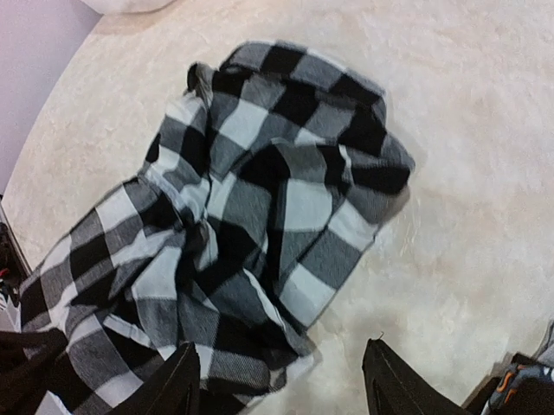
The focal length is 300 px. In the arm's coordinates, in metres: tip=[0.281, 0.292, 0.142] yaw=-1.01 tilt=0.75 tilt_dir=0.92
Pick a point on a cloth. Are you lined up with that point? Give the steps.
Cloth: at (273, 175)
Where the gripper would land if lowered vertically: (335, 315)
Offset right in the picture ≈ -0.037 m
Offset up in the picture ≈ 0.107 m
Picture right, in the arm's axes = (cos(yaw), sin(yaw)) = (cos(-1.01), sin(-1.01)) = (0.532, -0.847)
Picture up, in the arm's axes = (-sin(yaw), cos(yaw)) = (0.847, 0.532)
Move = offset right × picture right + offset up × picture up = -0.037 × (0.532, -0.847) + 0.107 × (0.847, 0.532) = (0.071, 0.088) m
New position = tip + move = (0.281, 0.292) + (0.071, 0.088) = (0.352, 0.380) m
Length of the move = √(0.071² + 0.088²) = 0.113 m
Lined up (within 0.02 m)? 0.113 ≥ 0.02, so no
